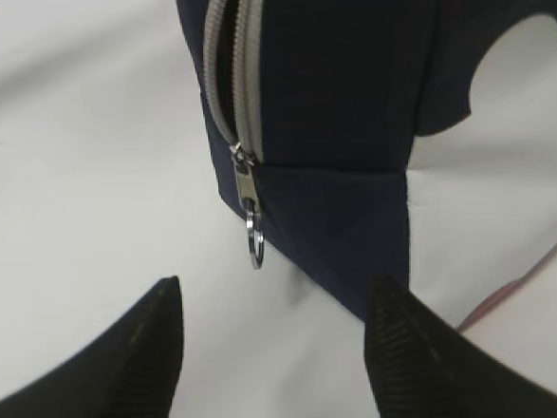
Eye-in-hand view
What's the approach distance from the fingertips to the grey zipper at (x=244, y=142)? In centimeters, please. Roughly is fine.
about 5 cm
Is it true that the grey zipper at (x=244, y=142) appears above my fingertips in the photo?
yes
